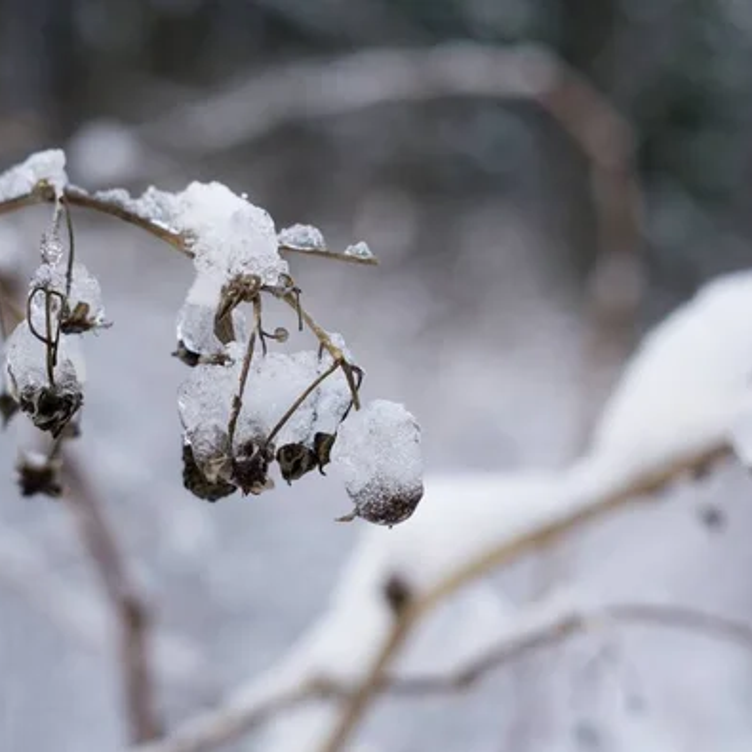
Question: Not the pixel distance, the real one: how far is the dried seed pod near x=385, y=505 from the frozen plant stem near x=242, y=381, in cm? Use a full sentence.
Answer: The distance from the dried seed pod near x=385, y=505 to the frozen plant stem near x=242, y=381 is 3.4 centimeters.

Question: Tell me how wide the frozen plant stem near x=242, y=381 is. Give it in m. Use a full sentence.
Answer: The frozen plant stem near x=242, y=381 is roughly 0.001 meters across.

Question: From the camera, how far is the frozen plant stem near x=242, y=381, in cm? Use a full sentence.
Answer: In camera coordinates, the frozen plant stem near x=242, y=381 has a depth of 29.3 centimeters.

